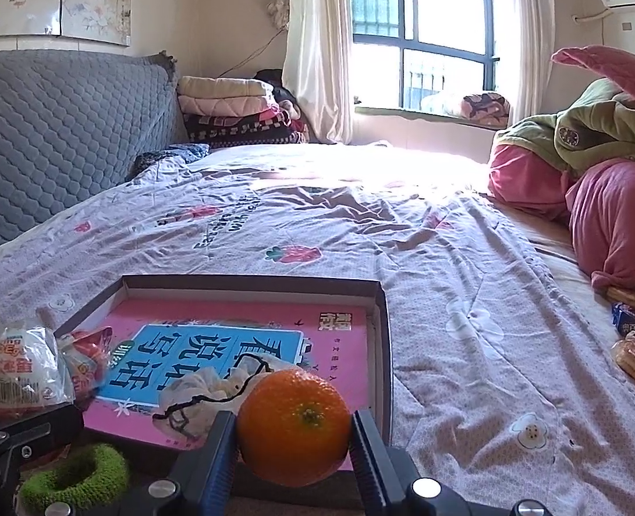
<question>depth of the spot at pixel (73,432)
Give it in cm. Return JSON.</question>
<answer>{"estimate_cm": 11.7}</answer>
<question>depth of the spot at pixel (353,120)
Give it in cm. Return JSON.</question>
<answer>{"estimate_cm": 270.5}</answer>
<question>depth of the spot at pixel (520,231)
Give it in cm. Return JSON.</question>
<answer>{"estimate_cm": 63.6}</answer>
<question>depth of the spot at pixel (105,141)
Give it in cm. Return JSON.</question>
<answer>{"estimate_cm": 110.8}</answer>
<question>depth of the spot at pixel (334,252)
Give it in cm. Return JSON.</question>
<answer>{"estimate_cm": 51.2}</answer>
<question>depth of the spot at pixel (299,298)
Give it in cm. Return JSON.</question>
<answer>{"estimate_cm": 37.1}</answer>
